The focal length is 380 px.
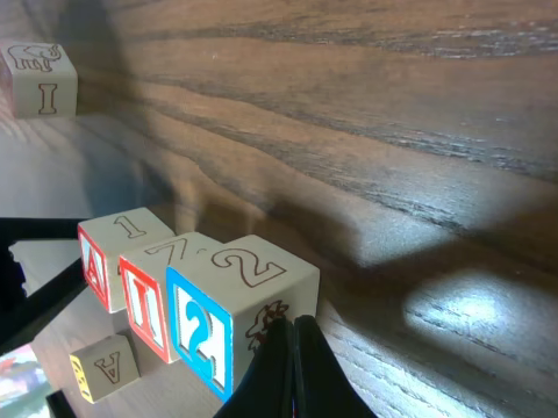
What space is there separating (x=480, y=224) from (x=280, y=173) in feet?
0.17

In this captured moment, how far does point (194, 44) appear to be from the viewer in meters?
0.12

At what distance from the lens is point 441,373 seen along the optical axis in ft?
0.27

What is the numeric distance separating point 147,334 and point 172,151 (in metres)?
0.07

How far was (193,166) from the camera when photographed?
13.7 cm

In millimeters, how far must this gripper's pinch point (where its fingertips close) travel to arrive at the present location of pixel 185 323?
28

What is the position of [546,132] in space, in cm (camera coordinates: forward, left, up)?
(5.7, -4.2, 1.2)

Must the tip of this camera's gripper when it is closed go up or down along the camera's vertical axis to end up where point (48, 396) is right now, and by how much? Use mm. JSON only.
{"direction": "down", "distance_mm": 248}

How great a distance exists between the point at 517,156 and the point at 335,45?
0.04 m

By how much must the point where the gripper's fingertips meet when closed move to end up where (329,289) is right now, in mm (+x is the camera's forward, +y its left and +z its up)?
(6, -11, 13)

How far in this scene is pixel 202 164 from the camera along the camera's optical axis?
0.13m

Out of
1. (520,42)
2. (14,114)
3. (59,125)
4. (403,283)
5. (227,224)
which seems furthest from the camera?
(59,125)

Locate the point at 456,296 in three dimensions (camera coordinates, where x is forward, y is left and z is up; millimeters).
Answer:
(75, -36, -18)

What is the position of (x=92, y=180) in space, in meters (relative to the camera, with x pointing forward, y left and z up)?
(0.223, 0.109, 0.017)

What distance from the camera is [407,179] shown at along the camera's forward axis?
3.02 inches

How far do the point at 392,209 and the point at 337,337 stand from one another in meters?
0.04

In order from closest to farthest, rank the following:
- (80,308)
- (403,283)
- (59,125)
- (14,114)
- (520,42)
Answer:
1. (520,42)
2. (403,283)
3. (14,114)
4. (59,125)
5. (80,308)

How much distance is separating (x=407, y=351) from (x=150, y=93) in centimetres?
12.7

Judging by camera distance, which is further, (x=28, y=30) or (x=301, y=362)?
(x=28, y=30)

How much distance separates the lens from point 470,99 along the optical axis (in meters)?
0.06

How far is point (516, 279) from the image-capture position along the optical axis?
66 millimetres

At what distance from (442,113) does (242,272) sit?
5.9cm

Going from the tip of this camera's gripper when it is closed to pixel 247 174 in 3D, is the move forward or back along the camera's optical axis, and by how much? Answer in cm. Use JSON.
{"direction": "forward", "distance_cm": 2.0}

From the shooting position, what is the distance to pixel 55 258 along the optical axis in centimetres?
33.5

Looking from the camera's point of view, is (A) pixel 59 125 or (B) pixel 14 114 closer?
(B) pixel 14 114

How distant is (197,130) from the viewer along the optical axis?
5.09 inches

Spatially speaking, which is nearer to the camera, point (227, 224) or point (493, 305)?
point (493, 305)
